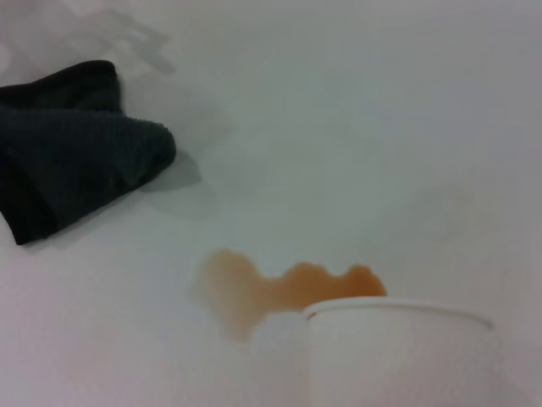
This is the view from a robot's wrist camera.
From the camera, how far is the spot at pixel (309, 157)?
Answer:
28.7 cm
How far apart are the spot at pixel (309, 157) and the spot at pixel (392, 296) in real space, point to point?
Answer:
8.9 cm
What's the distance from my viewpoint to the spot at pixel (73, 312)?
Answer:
25.0 cm
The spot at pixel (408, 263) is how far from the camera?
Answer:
25.7 cm
